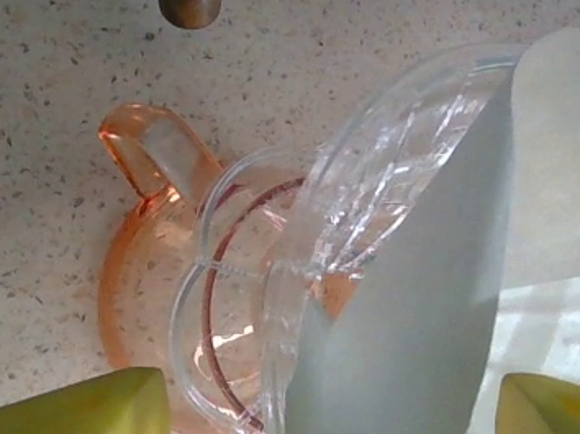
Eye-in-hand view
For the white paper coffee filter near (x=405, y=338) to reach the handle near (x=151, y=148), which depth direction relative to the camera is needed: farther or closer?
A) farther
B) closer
A
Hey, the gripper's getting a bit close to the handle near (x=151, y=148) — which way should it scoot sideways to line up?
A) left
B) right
A
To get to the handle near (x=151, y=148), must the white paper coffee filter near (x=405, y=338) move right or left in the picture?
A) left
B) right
A
